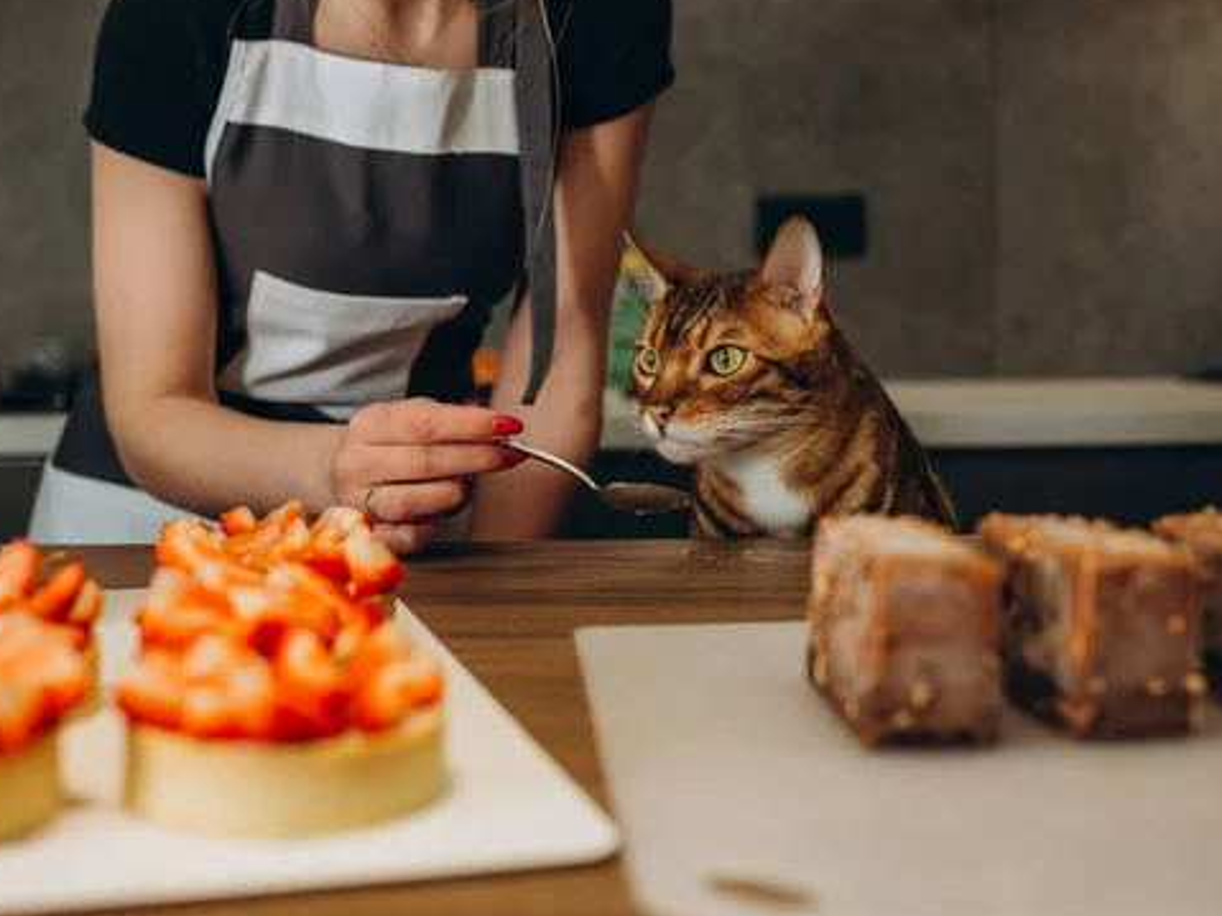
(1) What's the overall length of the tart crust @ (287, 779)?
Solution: 9.2 centimeters
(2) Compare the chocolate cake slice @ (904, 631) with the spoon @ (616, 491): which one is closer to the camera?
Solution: The chocolate cake slice
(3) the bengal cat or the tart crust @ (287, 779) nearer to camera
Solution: The tart crust
